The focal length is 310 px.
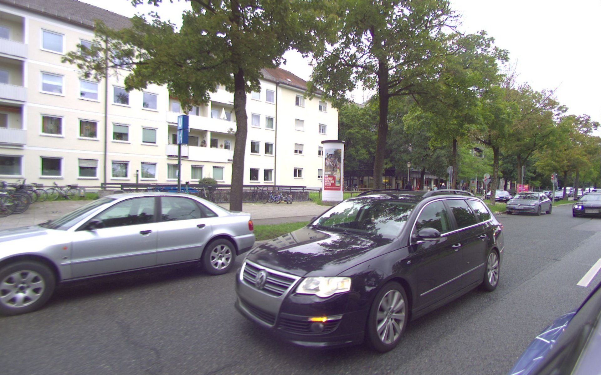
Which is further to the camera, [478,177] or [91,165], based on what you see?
[478,177]

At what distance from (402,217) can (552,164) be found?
39656 millimetres

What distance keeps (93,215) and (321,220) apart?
3198mm

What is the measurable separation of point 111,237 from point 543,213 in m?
23.6

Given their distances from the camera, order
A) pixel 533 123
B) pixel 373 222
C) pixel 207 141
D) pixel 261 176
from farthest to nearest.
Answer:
pixel 261 176 > pixel 207 141 > pixel 533 123 > pixel 373 222

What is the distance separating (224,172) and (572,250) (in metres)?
28.1

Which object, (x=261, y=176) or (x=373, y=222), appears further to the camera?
(x=261, y=176)

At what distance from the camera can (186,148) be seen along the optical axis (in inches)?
1142

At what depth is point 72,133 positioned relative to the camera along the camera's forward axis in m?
23.3

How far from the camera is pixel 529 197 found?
20.0m

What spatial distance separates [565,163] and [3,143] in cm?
5099

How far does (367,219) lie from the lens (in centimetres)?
511

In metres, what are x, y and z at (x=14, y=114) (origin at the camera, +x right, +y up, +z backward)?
(-20.05, 4.75, -22.06)

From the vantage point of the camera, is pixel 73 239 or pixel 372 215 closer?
pixel 73 239

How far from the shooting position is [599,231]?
1128cm

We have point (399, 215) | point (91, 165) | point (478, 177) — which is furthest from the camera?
point (478, 177)

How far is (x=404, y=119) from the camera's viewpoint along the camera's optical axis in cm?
1969

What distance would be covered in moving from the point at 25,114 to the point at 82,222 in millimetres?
24049

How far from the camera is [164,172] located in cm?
2778

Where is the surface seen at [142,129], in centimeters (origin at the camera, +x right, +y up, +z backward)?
(-1320, 453, -2662)

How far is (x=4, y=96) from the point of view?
2076 centimetres

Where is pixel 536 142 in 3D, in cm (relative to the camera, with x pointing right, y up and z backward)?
(2063, 343, -2671)

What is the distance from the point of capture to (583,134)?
121ft
